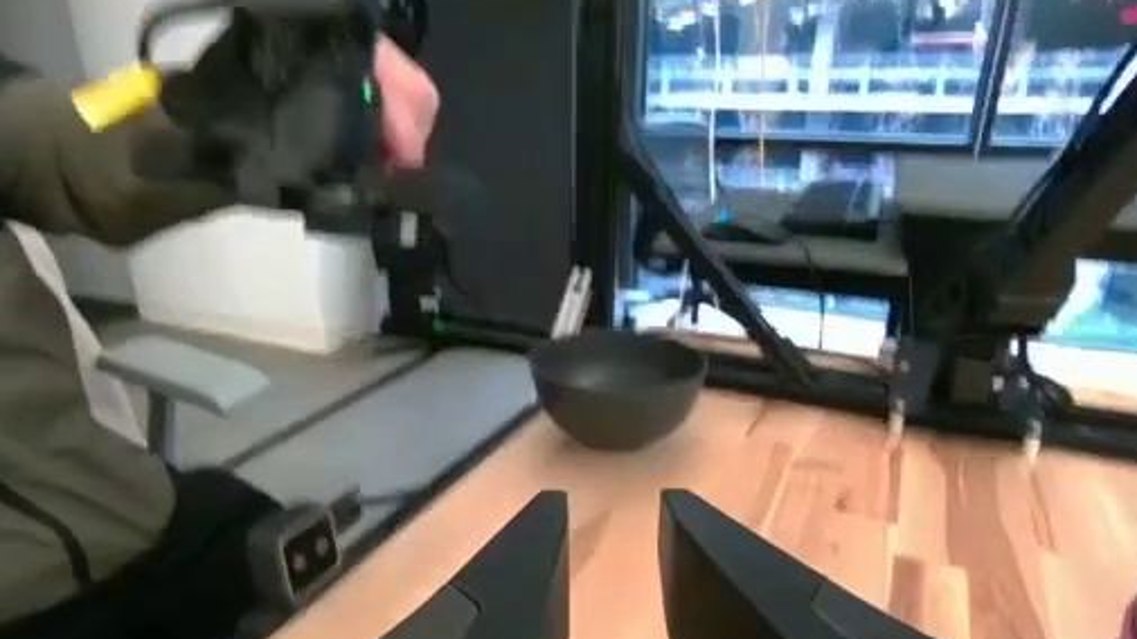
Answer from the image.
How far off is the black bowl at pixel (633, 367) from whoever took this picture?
About 65.5 cm

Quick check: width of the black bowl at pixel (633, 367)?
About 12.7 cm

